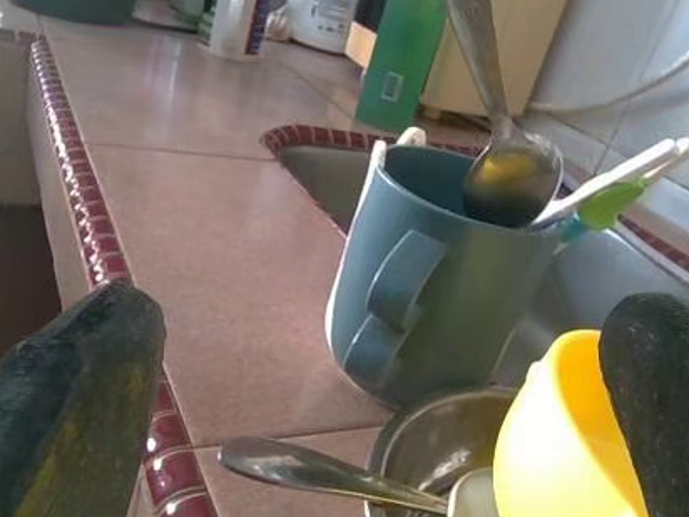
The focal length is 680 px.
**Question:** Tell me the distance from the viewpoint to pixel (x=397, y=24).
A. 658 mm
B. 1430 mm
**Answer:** A. 658 mm

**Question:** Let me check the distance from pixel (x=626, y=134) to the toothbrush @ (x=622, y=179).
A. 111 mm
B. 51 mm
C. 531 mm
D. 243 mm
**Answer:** C. 531 mm

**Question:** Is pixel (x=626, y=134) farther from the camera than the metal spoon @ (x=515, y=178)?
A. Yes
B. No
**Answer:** A. Yes

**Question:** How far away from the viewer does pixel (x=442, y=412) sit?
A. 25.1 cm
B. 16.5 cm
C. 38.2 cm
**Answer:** A. 25.1 cm

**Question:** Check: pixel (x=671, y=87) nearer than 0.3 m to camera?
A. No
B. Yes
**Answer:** A. No

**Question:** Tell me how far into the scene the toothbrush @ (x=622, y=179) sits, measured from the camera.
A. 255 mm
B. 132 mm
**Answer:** A. 255 mm

